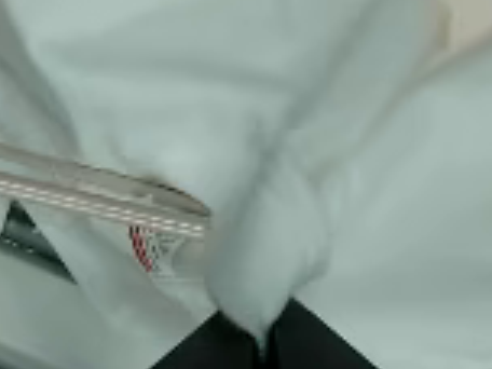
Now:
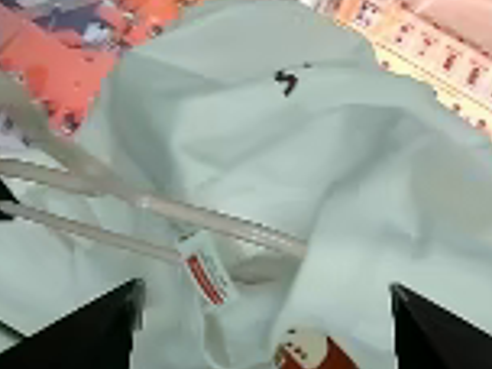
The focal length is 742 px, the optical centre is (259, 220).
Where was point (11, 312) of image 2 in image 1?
out of view
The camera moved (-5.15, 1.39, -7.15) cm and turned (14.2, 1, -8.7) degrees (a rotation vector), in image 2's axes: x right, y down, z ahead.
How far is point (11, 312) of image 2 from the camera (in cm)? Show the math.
Same point in image 1: out of view, so can't triangulate
Depth: about 57.1 cm
